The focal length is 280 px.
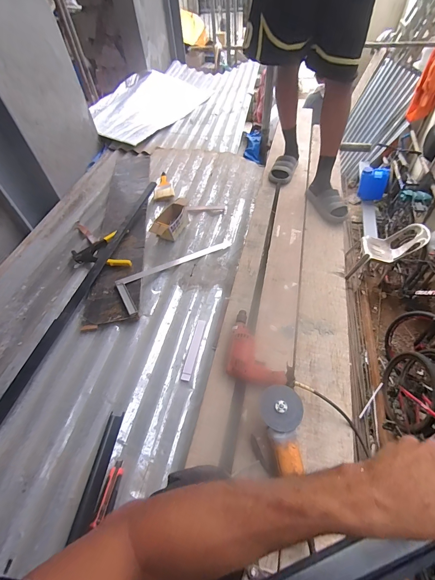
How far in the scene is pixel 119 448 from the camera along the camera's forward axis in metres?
0.734

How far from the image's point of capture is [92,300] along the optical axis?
1056 millimetres

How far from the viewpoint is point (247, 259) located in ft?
3.700

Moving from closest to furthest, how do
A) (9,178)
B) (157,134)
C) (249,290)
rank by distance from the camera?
(249,290)
(9,178)
(157,134)

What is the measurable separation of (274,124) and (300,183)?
59.0 centimetres

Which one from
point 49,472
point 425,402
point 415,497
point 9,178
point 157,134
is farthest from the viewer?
point 425,402

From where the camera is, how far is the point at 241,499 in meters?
0.252

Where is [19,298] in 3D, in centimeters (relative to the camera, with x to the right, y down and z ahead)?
(-80.0, 3.4, 113.3)

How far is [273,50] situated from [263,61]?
4.8cm

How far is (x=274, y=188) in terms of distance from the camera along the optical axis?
4.704 feet

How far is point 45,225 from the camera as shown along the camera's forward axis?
4.656 ft

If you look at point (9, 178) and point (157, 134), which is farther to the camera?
point (157, 134)

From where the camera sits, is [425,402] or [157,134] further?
[425,402]

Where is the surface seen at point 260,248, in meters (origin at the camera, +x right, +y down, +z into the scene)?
(0.179, -0.175, 1.170)

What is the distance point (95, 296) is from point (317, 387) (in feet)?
2.733

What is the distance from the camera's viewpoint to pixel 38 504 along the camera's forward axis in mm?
682

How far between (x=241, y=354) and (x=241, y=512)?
586 millimetres

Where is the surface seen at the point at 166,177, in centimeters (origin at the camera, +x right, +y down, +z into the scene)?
(-28.7, -63.5, 157.5)

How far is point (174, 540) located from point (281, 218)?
3.957 feet

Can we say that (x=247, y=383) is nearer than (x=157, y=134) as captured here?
Yes

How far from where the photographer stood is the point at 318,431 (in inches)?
29.09

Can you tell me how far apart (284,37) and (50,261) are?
1340 millimetres

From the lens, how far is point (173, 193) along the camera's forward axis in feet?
4.819
